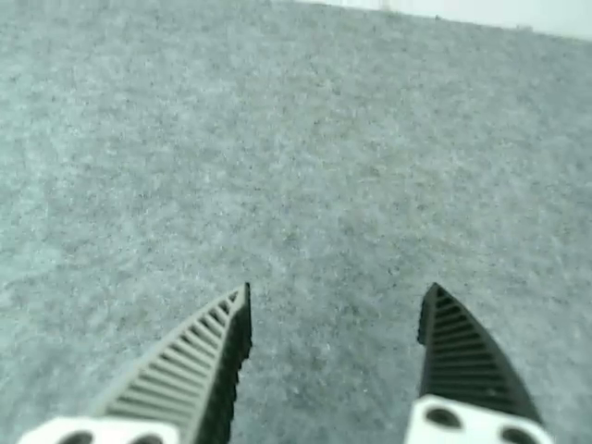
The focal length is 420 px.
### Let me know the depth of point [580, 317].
about 21.4 centimetres

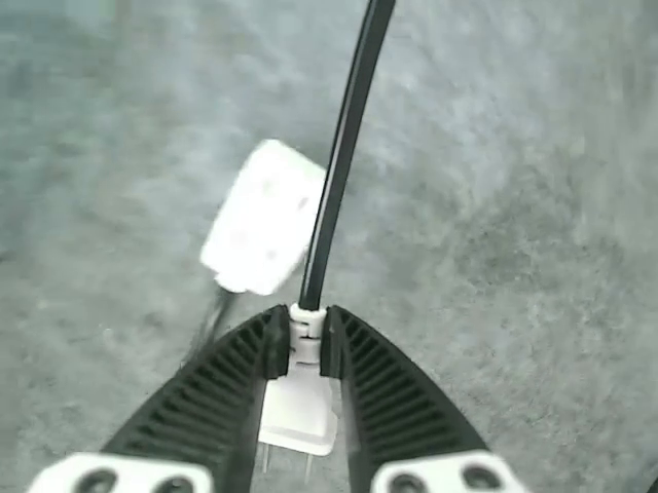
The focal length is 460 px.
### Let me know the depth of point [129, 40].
about 15.9 centimetres

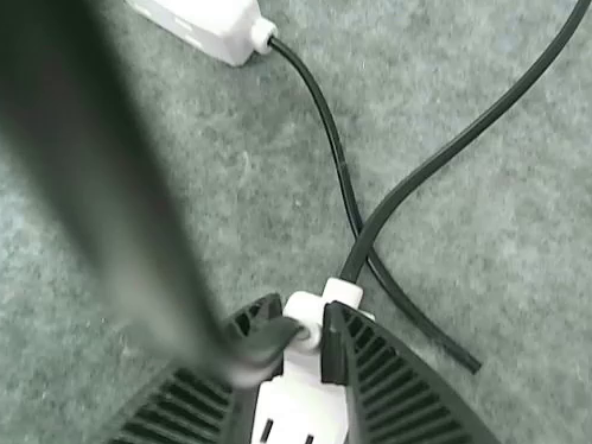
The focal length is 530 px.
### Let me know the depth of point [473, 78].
about 16.8 centimetres

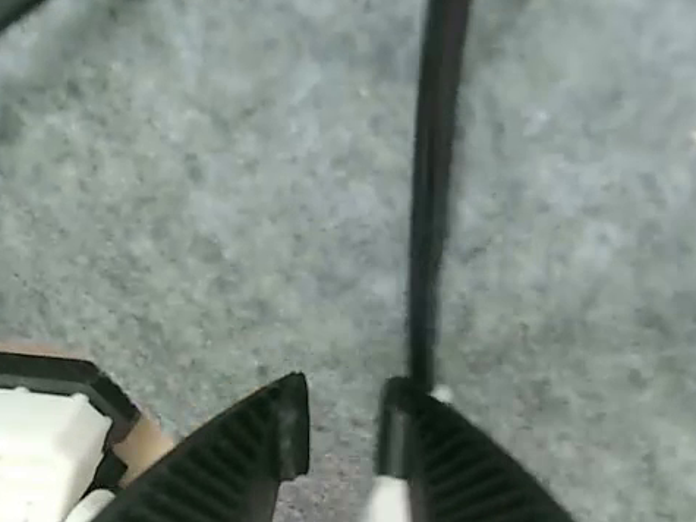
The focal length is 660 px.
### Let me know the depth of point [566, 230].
about 10.0 centimetres

